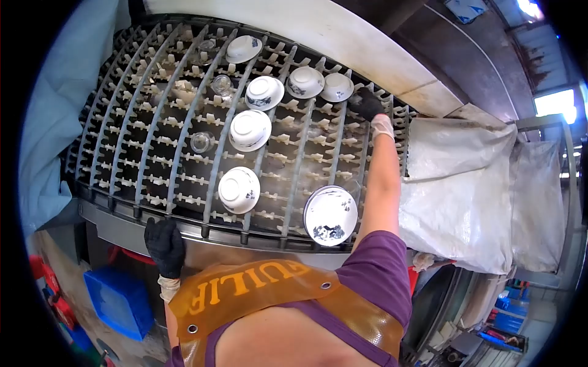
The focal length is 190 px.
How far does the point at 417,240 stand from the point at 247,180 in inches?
20.72

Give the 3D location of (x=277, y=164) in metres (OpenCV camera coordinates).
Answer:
(-0.127, -0.075, 0.784)

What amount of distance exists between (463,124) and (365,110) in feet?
1.737

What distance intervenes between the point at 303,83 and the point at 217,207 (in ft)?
1.357

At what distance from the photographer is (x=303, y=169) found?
2.599ft

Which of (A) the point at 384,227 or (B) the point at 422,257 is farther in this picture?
(B) the point at 422,257

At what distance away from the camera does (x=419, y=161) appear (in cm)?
64.4

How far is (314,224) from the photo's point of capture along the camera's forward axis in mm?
473

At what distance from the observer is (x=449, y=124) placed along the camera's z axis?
604mm

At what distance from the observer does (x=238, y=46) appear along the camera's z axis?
408 mm

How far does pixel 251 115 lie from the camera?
426mm

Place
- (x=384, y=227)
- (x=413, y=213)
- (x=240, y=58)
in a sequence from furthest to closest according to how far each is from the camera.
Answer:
1. (x=413, y=213)
2. (x=240, y=58)
3. (x=384, y=227)

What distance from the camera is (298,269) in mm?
283

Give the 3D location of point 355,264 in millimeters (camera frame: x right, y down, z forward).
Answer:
(70, 119, 248)

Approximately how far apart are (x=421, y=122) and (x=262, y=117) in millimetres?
622

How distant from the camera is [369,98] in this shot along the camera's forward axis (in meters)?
0.483

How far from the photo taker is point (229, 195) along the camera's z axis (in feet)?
1.323

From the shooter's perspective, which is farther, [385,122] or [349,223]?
[349,223]

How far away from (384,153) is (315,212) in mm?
223

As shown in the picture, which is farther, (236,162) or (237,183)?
(236,162)

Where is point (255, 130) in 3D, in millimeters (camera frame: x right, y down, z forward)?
(-124, -121, 423)

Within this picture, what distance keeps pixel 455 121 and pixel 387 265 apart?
0.751m

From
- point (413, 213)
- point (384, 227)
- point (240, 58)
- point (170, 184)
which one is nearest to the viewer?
point (384, 227)
